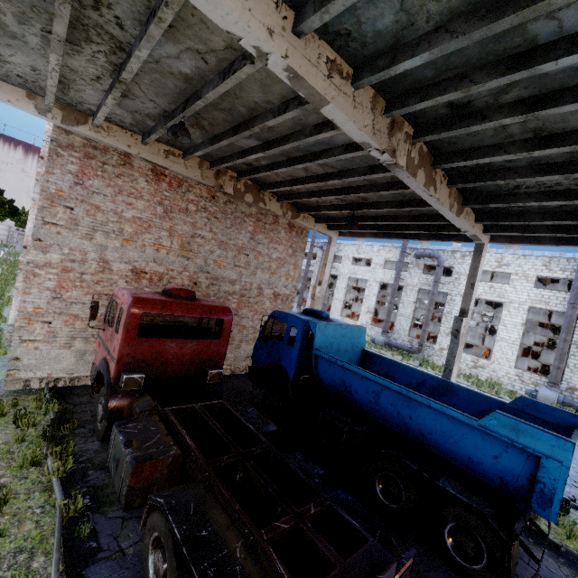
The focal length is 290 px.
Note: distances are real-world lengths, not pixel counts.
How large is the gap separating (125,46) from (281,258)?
10.00 metres

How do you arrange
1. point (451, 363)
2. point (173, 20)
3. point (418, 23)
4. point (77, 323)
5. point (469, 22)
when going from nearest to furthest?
point (469, 22) → point (418, 23) → point (173, 20) → point (77, 323) → point (451, 363)

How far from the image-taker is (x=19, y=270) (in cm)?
1121

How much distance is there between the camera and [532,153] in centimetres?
541

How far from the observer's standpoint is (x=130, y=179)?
9.52 metres

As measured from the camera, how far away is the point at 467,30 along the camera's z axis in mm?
3344

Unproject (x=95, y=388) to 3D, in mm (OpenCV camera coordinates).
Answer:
(-5124, 2640, 7645)

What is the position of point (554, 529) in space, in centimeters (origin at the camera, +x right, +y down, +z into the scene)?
(691, 625, 750)

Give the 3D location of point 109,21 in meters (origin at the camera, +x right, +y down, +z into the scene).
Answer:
(-2.74, -4.09, 4.41)

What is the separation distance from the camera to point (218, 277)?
40.0 ft

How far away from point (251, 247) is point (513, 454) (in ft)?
35.6

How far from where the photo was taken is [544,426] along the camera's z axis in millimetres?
6820

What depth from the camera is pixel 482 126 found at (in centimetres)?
511

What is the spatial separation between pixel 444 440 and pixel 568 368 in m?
22.9

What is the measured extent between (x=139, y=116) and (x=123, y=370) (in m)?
6.52

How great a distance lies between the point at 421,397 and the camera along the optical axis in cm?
639

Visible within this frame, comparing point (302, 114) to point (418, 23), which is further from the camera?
point (302, 114)

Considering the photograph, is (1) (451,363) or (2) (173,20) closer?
(2) (173,20)

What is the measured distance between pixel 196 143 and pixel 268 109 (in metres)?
3.63

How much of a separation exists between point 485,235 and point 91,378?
1327cm

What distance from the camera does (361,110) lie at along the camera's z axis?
4840 millimetres

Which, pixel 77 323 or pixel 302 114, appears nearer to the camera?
pixel 302 114

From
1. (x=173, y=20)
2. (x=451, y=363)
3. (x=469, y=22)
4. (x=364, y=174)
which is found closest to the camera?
(x=469, y=22)
